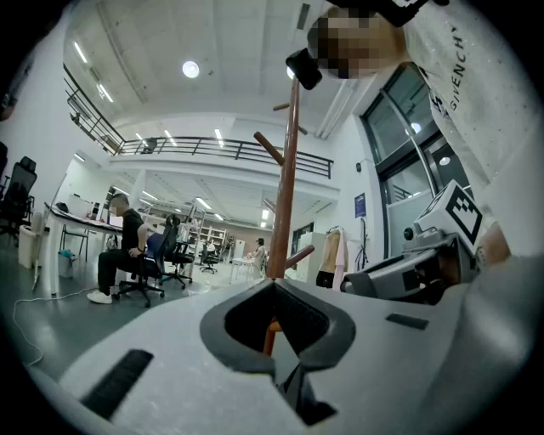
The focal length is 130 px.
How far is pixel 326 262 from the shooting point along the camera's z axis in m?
1.764

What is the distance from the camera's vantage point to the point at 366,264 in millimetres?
1546

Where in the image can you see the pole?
(283, 195)

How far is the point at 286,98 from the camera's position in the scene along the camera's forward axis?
8.427ft

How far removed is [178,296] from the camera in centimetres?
152.1

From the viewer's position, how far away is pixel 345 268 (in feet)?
5.197

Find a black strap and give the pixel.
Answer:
(298, 397)

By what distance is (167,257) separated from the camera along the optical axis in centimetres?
172.7

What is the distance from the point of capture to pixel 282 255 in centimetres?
26.7

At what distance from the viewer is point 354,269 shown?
4.846 feet
